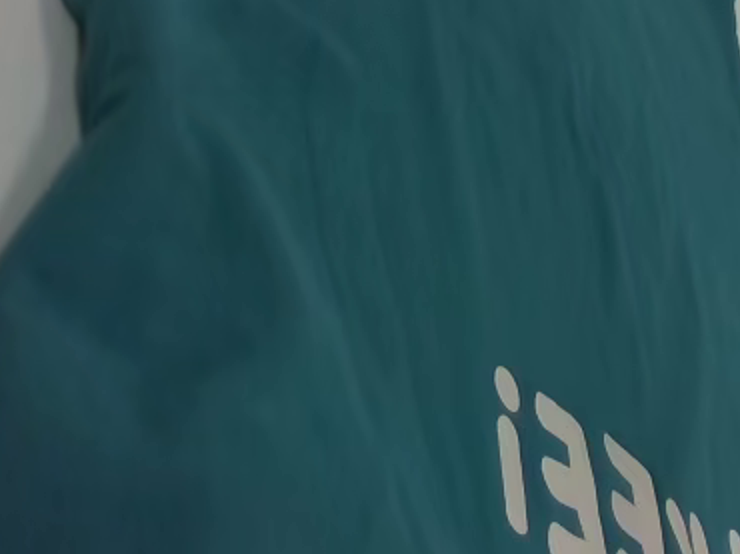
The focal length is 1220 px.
In three-dimensional space, how far apart are the surface at x=543, y=347 and the surface at x=675, y=327?
126 mm
In three-dimensional space, how far apart are the surface at x=339, y=169 and the surface at x=111, y=379?
111 mm
In three-dimensional space, how far apart are the surface at x=181, y=333 and the surface at x=401, y=329?
87 mm
Distance to the surface at x=329, y=241 exceeds distance to the surface at x=111, y=379 by how much?
79 mm
What's the distance to the surface at x=401, y=329 from the camera position?
299 mm
Give the depth of the surface at x=181, y=333 relative to the camera.
223 mm
